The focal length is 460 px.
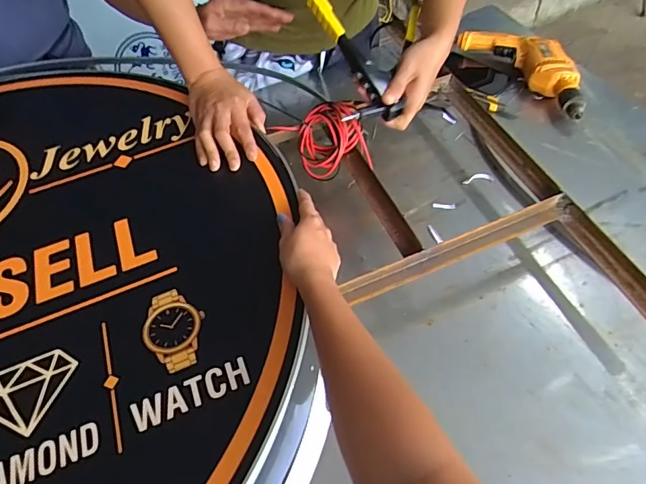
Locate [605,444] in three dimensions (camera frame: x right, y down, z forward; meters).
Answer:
(0.345, 0.247, 0.543)

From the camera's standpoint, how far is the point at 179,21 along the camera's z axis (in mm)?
686

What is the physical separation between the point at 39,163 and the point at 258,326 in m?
0.457

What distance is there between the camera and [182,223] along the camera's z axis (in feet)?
2.012

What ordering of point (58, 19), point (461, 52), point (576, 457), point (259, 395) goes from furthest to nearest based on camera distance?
point (461, 52), point (58, 19), point (576, 457), point (259, 395)

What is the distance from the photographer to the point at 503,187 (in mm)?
813

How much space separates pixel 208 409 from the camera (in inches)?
18.26

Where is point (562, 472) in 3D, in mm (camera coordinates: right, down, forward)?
(283, 273, 529)

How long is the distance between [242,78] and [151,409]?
2.464ft

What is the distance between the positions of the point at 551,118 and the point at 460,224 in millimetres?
362

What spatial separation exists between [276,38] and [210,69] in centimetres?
30.3

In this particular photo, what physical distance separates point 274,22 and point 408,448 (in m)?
0.685

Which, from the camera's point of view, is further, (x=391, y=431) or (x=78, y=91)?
(x=78, y=91)

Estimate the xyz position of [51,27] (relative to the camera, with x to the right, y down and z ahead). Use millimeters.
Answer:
(-524, -416, 912)

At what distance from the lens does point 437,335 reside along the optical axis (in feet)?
2.145

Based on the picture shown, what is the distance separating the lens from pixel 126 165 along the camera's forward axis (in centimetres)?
69.1

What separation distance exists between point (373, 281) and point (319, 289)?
173 millimetres

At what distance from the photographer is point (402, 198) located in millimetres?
820

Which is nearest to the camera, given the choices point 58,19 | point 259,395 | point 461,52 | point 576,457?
point 259,395

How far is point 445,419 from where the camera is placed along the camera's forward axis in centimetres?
60.4

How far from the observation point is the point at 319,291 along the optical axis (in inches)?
17.75

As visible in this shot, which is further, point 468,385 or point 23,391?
point 468,385
